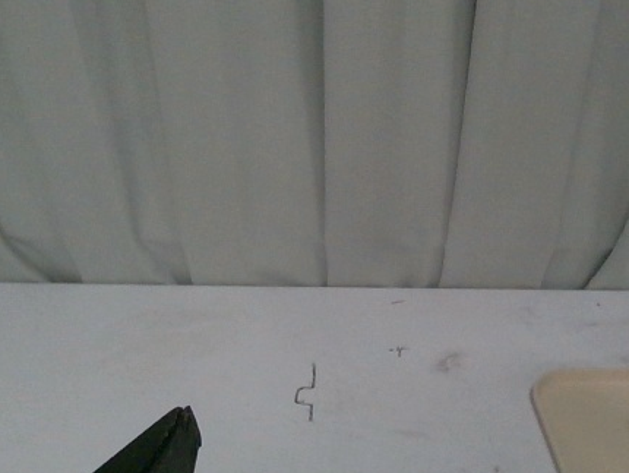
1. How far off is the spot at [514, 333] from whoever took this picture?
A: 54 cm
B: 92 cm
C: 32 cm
A
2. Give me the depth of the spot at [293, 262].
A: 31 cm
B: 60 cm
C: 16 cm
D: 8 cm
B
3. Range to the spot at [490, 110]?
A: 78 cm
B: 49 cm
B
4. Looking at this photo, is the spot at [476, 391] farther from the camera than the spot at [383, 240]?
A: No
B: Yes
A
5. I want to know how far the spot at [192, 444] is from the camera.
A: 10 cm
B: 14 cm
A
